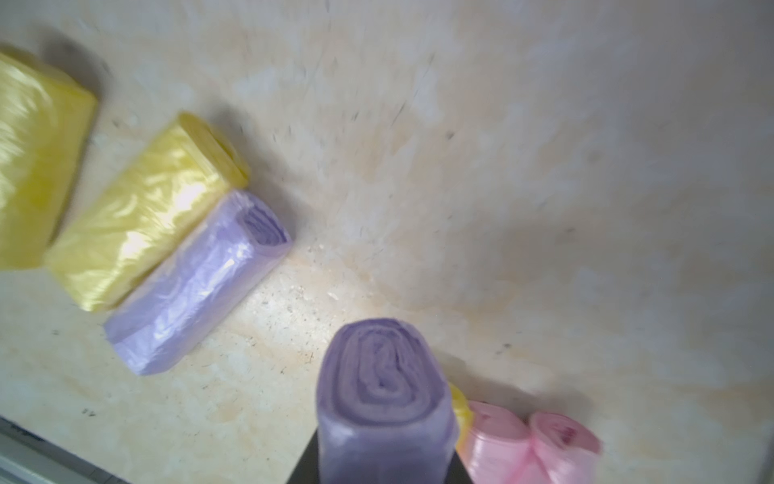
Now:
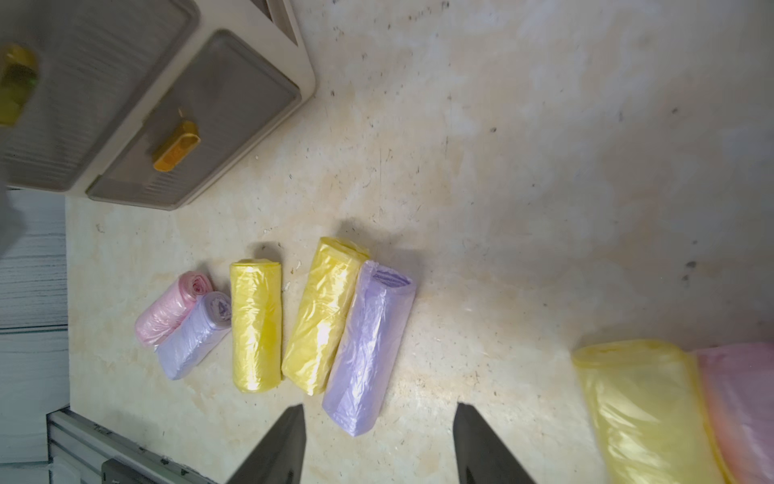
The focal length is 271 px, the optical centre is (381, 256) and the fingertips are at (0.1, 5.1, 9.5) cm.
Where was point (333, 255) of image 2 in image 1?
[190, 154]
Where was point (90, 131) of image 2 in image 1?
out of view
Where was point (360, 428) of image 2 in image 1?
[152, 369]
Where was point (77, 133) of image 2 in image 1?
out of view
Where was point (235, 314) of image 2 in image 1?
out of view
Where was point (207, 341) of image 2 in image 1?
out of view
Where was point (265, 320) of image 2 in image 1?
[32, 171]
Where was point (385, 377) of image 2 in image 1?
[209, 326]
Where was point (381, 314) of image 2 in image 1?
[230, 267]
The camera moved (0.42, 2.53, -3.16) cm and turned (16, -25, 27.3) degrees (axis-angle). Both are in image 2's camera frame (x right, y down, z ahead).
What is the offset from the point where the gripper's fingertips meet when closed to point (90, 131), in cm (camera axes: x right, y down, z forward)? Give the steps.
In image 1: out of view, so can't triangulate
Depth: about 17.2 cm
Right of the camera: about -18.5 cm
Down from the camera: about -7.4 cm
From the fingertips = (right, down, depth) - fingertips = (-18.5, -7.4, 17.2) - (0.1, 5.1, 9.5) = (-18.6, -12.5, 7.7) cm
Would closing now pinch that exact spot? no
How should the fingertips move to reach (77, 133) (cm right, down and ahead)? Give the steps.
In image 1: out of view, so can't triangulate
Depth: about 17.2 cm
Right of the camera: about -19.3 cm
Down from the camera: about -7.3 cm
From the fingertips = (right, down, depth) - fingertips = (-19.3, -7.3, 17.2) - (0.1, 5.1, 9.5) = (-19.4, -12.4, 7.7) cm
Would closing now pinch that exact spot? no
